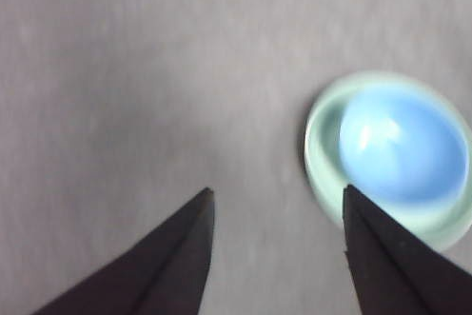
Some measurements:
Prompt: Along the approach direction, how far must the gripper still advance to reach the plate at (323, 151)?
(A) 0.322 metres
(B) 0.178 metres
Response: (A) 0.322 metres

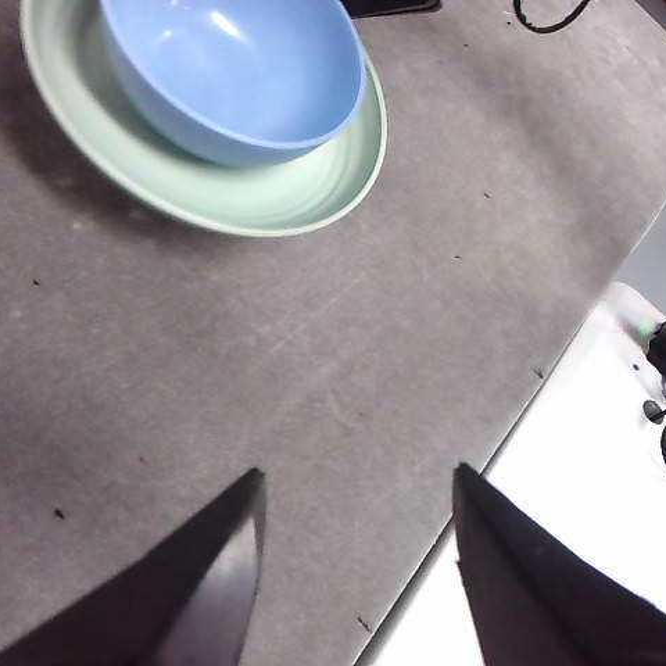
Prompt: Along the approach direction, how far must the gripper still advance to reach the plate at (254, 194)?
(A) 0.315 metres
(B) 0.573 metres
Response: (A) 0.315 metres

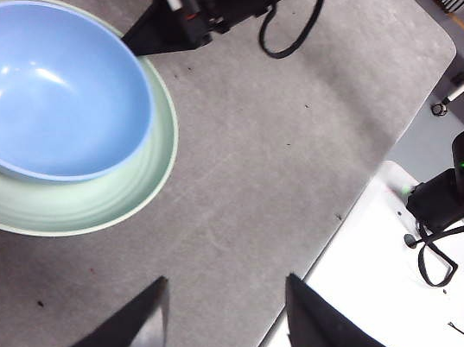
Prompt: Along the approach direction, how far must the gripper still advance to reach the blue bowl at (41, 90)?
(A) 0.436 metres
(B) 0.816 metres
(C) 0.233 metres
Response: (C) 0.233 metres

